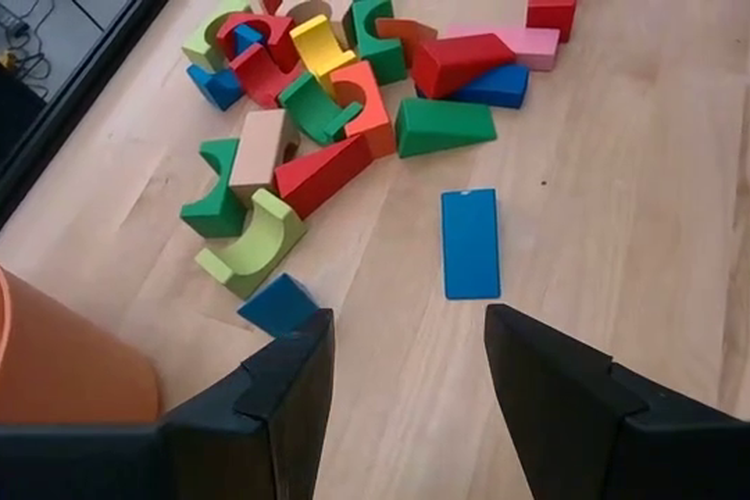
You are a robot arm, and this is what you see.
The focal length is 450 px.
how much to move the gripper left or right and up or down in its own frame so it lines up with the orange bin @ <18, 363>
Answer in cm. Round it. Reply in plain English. The sideways and vertical offset from the gripper's axis to the orange bin @ <18, 363> is 14 cm to the left and 4 cm down.
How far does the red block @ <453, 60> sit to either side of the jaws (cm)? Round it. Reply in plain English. With respect to the gripper tips, the lateral displacement of the red block @ <453, 60> is 5 cm to the right.
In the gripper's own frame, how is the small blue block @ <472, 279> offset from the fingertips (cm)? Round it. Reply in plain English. Measured from the fingertips in the end effector's frame, the small blue block @ <472, 279> lies 5 cm to the right, 4 cm down and 13 cm forward.
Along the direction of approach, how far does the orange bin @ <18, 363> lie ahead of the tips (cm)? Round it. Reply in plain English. In the pointing direction, the distance still to close between the jaws and the orange bin @ <18, 363> is 4 cm.
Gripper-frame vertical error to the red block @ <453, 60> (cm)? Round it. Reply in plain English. In the gripper's frame, the vertical correction needed to align with the red block @ <453, 60> is 7 cm up.
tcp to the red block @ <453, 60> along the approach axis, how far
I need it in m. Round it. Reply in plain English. In the pointing direction, the distance still to close between the jaws and the red block @ <453, 60> is 0.21 m.
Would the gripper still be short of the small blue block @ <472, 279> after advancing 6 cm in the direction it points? yes
